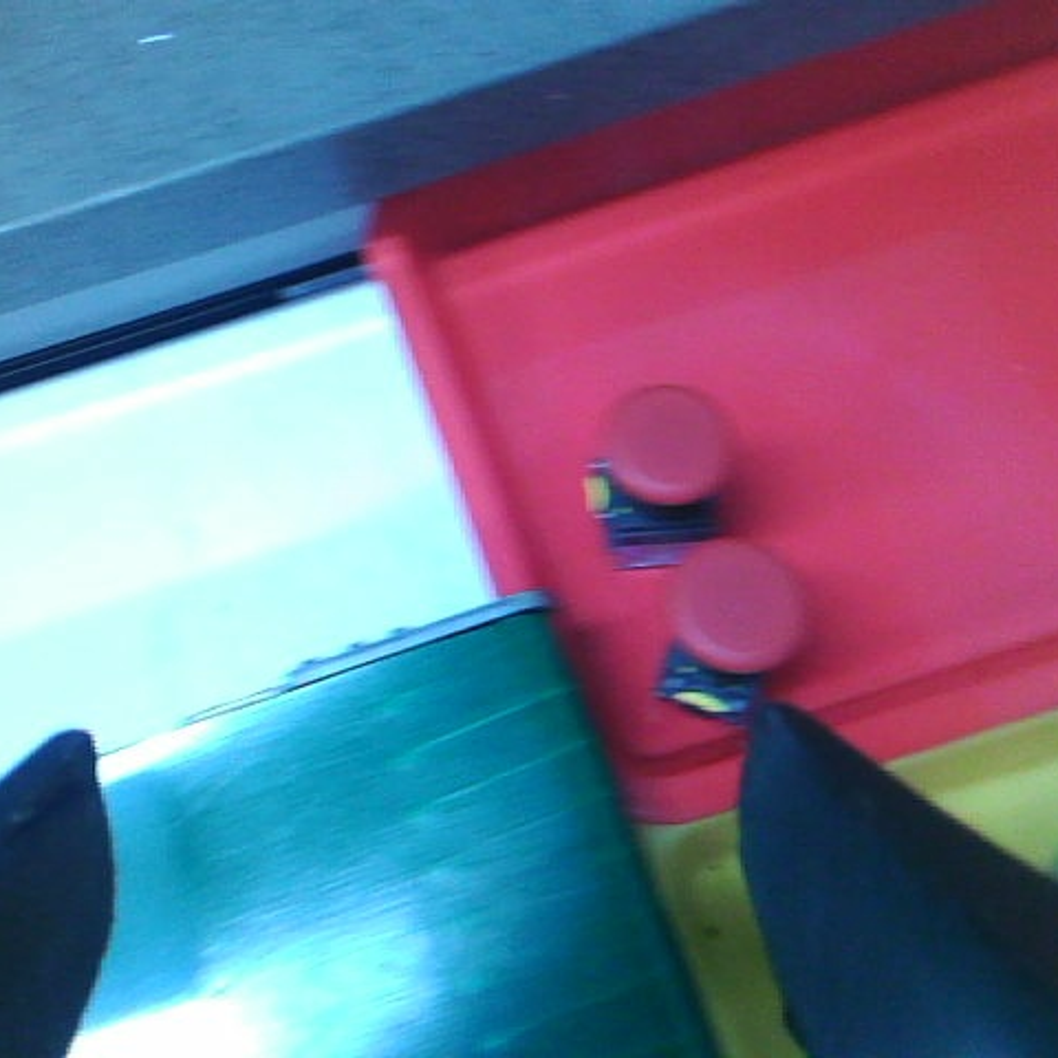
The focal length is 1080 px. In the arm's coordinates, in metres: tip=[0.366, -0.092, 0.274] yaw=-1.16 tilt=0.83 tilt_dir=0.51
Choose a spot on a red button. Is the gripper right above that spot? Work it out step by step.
Red button: at (735, 600)
Going straight down, the gripper lands at: (516, 949)
Offset right in the image: about 0.064 m
Offset up in the image: about 0.084 m
Image right, in the arm's axes = (cos(yaw), sin(yaw)) = (cos(-1.16), sin(-1.16)) = (0.399, -0.917)
Image up, in the arm's axes = (-sin(yaw), cos(yaw)) = (0.917, 0.399)
Move = offset right * image right + offset up * image up = 0.064 * (0.399, -0.917) + 0.084 * (0.917, 0.399) = (0.103, -0.025) m
Goal = tip + move = (0.366, -0.092) + (0.103, -0.025) = (0.469, -0.117) m
Distance to move = sqrt(0.103^2 + (-0.025)^2) = 0.106 m
Lined up (within 0.02 m)? 0.106 >= 0.02, so no
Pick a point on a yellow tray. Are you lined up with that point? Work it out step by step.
Yellow tray: at (1039, 783)
Going straight down, the gripper lands at: (516, 949)
Offset right in the image: about 0.161 m
Offset up in the image: about 0.050 m
Image right, in the arm's axes = (cos(yaw), sin(yaw)) = (cos(-1.16), sin(-1.16)) = (0.399, -0.917)
Image up, in the arm's axes = (-sin(yaw), cos(yaw)) = (0.917, 0.399)
Move = offset right * image right + offset up * image up = 0.161 * (0.399, -0.917) + 0.050 * (0.917, 0.399) = (0.110, -0.128) m
Goal = tip + move = (0.366, -0.092) + (0.110, -0.128) = (0.476, -0.220) m
Distance to move = sqrt(0.110^2 + (-0.128)^2) = 0.169 m
Lined up (within 0.02 m)? 0.169 >= 0.02, so no
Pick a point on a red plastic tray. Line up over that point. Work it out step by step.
Red plastic tray: at (891, 292)
Going straight down, the gripper lands at: (516, 949)
Offset right in the image: about 0.150 m
Offset up in the image: about 0.228 m
Image right, in the arm's axes = (cos(yaw), sin(yaw)) = (cos(-1.16), sin(-1.16)) = (0.399, -0.917)
Image up, in the arm's axes = (-sin(yaw), cos(yaw)) = (0.917, 0.399)
Move = offset right * image right + offset up * image up = 0.150 * (0.399, -0.917) + 0.228 * (0.917, 0.399) = (0.269, -0.047) m
Goal = tip + move = (0.366, -0.092) + (0.269, -0.047) = (0.635, -0.139) m
Distance to move = sqrt(0.269^2 + (-0.047)^2) = 0.273 m
Lined up to begin with (within 0.02 m)? 0.273 >= 0.02, so no
